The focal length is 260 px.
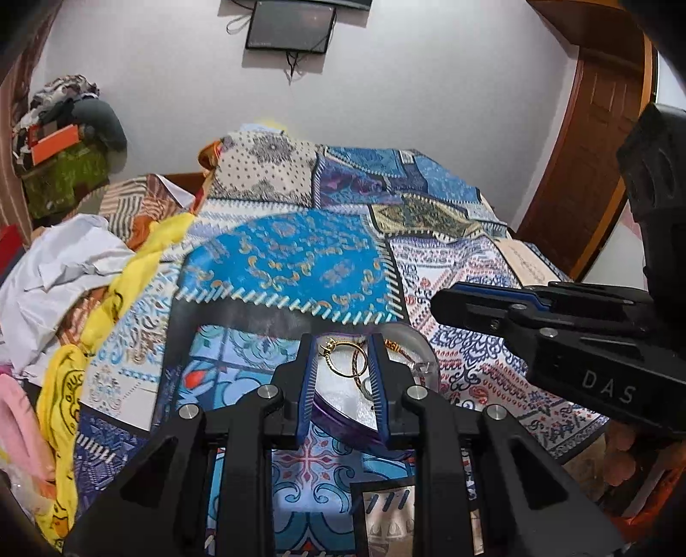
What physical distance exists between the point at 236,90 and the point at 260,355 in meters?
1.390

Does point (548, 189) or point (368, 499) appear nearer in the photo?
point (368, 499)

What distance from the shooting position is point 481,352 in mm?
187

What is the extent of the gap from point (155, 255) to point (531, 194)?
2490 millimetres

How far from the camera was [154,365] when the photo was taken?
174 millimetres

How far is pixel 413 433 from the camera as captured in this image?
0.216ft

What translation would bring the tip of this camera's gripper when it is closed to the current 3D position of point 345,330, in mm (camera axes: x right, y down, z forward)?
(1, 13, 100)

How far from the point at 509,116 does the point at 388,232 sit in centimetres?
180.4

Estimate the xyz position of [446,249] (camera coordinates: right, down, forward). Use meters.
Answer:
(0.142, -0.038, 0.345)

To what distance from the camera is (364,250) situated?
12.55 inches

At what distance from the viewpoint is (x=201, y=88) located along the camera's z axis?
3.091 feet

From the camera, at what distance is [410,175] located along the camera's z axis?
0.736m

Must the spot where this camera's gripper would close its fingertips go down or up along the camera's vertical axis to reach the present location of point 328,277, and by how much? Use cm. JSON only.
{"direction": "up", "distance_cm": 3.3}

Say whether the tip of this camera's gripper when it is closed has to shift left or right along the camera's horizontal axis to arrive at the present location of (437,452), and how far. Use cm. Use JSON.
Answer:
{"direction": "right", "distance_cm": 2.4}

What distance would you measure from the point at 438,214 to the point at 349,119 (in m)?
1.061

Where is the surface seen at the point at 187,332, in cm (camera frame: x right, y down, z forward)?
(-13.0, 4.7, 18.7)

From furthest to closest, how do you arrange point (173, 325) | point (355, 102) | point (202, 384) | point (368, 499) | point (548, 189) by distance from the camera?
point (548, 189)
point (355, 102)
point (173, 325)
point (202, 384)
point (368, 499)

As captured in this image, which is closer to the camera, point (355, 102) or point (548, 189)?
point (355, 102)

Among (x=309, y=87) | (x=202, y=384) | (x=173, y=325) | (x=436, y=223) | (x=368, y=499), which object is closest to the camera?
(x=368, y=499)

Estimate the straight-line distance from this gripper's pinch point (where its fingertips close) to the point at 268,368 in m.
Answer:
0.085

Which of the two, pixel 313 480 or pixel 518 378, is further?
pixel 518 378

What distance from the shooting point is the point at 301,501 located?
0.111 meters

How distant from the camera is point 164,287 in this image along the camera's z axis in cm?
20.5

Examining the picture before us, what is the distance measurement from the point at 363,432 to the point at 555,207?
222.2 centimetres

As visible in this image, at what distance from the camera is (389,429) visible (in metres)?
0.068

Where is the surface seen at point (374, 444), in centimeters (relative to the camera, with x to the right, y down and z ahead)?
(1.8, 10.2, 13.6)

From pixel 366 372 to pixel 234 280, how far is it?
139 millimetres
